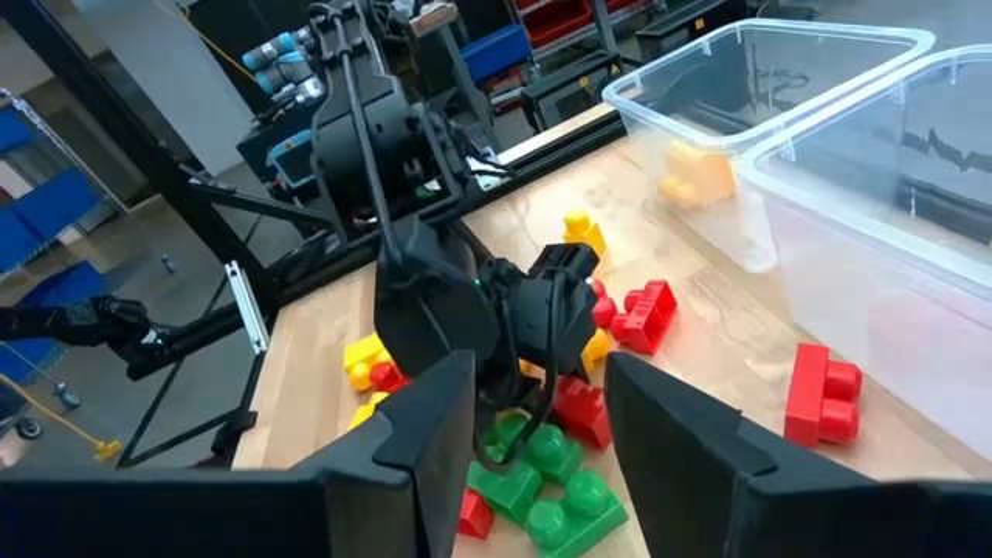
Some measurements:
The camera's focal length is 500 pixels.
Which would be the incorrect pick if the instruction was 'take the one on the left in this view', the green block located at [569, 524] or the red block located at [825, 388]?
the red block

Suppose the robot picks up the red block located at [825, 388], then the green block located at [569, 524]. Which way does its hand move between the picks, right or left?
left

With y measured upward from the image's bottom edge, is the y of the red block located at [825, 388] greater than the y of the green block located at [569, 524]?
yes

